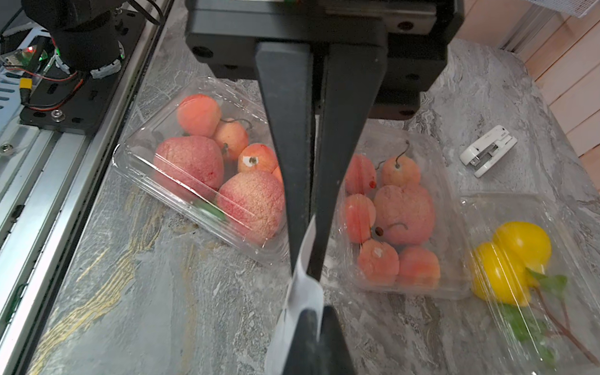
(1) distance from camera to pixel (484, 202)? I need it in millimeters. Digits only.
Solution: 433
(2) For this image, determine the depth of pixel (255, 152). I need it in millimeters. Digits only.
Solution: 341
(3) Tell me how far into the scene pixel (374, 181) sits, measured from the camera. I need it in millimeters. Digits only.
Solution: 366
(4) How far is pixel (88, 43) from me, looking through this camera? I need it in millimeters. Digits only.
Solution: 342
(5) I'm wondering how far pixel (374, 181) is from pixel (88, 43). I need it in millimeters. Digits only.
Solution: 340
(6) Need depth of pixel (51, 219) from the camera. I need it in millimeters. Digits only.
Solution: 320
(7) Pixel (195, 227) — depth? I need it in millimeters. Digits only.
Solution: 341
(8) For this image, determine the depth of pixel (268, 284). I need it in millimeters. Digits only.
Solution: 330
